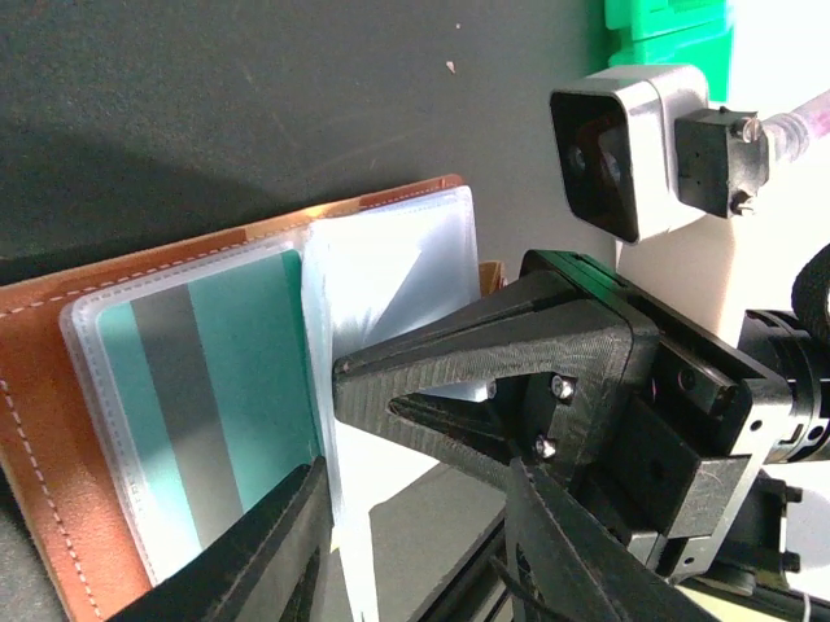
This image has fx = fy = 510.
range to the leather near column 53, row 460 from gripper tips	0.067 metres
